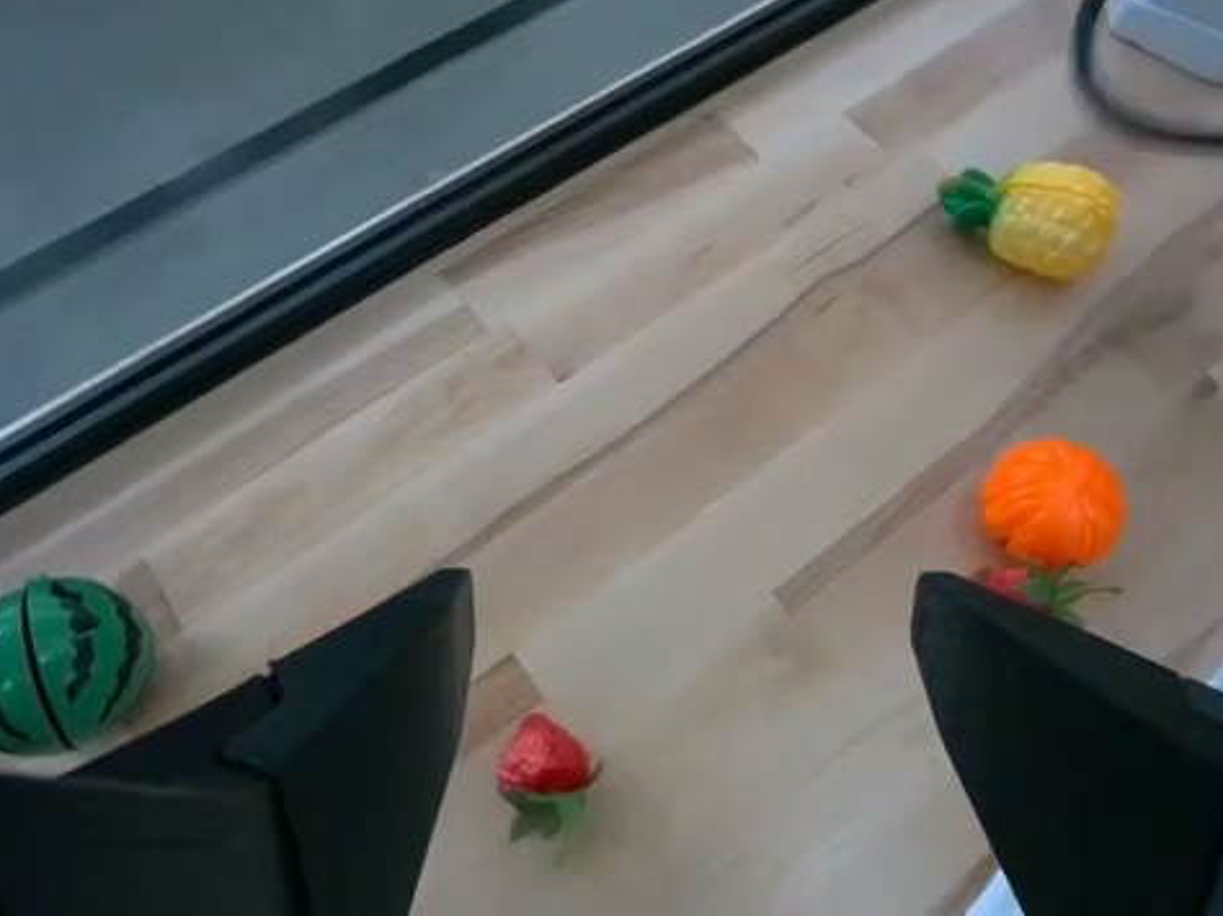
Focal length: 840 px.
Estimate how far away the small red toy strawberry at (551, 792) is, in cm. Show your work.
Physical span ≈ 3.7 cm
Edge pixels: (498, 759), (584, 812)
Span in pixels = √((584 − 498)² + (812 − 759)²) = 101 px
Distance = focal length × physical span ÷ span in pixels = 840 × 3.7 ÷ 101 = 30.8 cm
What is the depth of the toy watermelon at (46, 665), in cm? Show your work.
Physical span ≈ 5.8 cm
Edge pixels: (6, 594), (89, 740)
Span in pixels = √((89 − 6)² + (740 − 594)²) = 168 px
Distance = focal length × physical span ÷ span in pixels = 840 × 5.8 ÷ 168 = 29.0 cm
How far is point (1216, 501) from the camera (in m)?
0.348
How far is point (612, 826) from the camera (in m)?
0.302
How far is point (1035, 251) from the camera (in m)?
0.377
